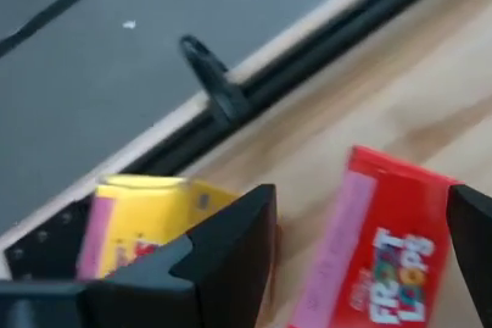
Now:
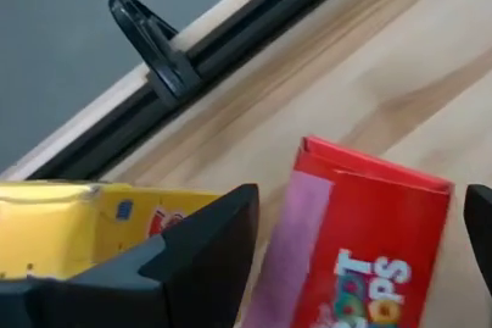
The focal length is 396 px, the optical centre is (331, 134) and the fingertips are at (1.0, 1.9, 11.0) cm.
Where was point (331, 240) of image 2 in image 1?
[373, 221]
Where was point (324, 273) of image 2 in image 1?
[366, 245]
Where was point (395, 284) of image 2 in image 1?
[421, 256]
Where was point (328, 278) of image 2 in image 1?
[368, 249]
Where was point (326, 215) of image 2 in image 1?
[370, 203]
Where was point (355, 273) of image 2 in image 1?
[391, 247]
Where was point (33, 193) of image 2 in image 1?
[142, 182]
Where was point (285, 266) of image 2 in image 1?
[338, 239]
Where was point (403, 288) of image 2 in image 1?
[428, 259]
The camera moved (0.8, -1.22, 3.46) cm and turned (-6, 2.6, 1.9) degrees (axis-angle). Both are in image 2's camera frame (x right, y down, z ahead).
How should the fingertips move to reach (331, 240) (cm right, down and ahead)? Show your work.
Match in image 1: (373, 221)
Lens distortion: small
Corrected for the turn = (373, 221) rotated by (6, -2.6, -1.9) degrees = (356, 177)
Shift in y = 177 - 240 = -63 px
Pixels from centre = 177 - 134 = 43 px
Depth = (focal length × move down - pixels from centre × move ahead) / shift = (396 × (-1.22) - 43 × 3.46) / (-63) = (-483.12 - 148.78) / (-63) = -631.9 / (-63) = 10.0 cm
Right of the camera = (x - centre x) × depth / focal length = (331 - 331) × 10.0 / 396 = 0.0 cm
Down from the camera = (y - centre y) × depth / focal length = (240 - 134) × 10.0 / 396 = 2.7 cm
From the fingertips = (right, down, depth) - fingertips = (0.0, 2.7, 10.0) - (1.0, 1.9, 11.0) = (-1.0, 0.8, -1.0) cm
Between the fingers? yes
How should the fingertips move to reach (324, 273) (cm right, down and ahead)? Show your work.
Match in image 1: (366, 245)
Lens distortion: small
Corrected for the turn = (366, 245) rotated by (6, -2.6, -1.9) degrees = (350, 200)
Shift in y = 200 - 273 = -73 px
Pixels from centre = 200 - 134 = 66 px
Depth = (focal length × move down - pixels from centre × move ahead) / shift = (396 × (-1.22) - 66 × 3.46) / (-73) = (-483.12 - 228.36) / (-73) = -711.48 / (-73) = 9.7 cm
Right of the camera = (x - centre x) × depth / focal length = (324 - 331) × 9.7 / 396 = -0.2 cm
Down from the camera = (y - centre y) × depth / focal length = (273 - 134) × 9.7 / 396 = 3.4 cm
From the fingertips = (right, down, depth) - fingertips = (-0.2, 3.4, 9.7) - (1.0, 1.9, 11.0) = (-1.2, 1.5, -1.3) cm
Between the fingers? maybe
